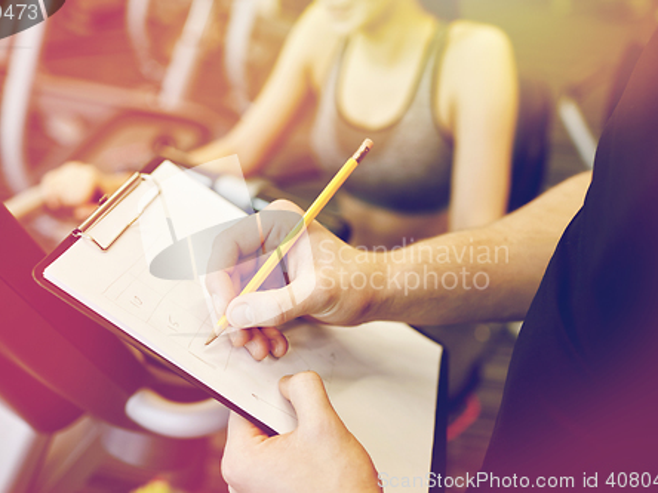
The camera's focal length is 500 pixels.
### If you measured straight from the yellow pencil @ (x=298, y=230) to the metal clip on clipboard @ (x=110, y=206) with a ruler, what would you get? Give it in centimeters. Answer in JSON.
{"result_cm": 13.6}

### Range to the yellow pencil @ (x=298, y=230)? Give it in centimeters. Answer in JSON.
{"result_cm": 38.6}

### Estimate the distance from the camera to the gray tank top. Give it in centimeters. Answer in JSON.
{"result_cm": 63.0}

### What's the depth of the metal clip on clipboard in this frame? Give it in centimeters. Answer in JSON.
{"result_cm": 34.7}

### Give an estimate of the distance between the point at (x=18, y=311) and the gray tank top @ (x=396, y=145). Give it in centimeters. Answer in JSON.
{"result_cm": 45.9}

